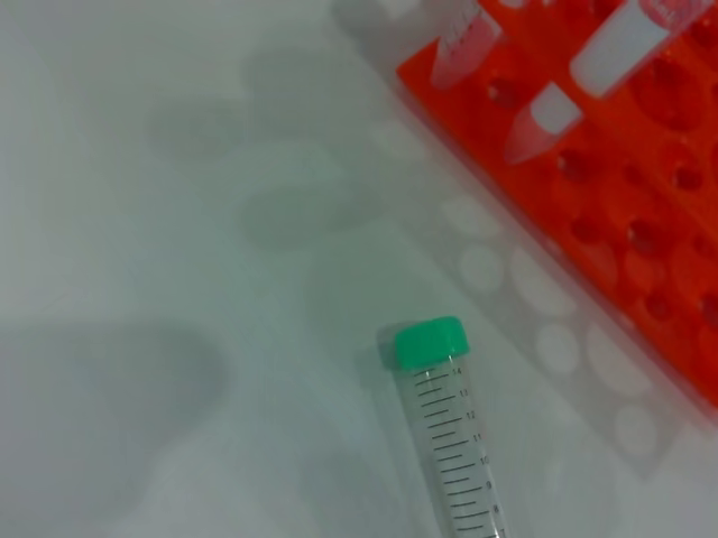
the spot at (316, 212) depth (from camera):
21.4 centimetres
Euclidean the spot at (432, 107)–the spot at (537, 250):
6.1 centimetres
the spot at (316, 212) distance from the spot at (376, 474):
8.1 centimetres
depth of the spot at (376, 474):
19.2 centimetres
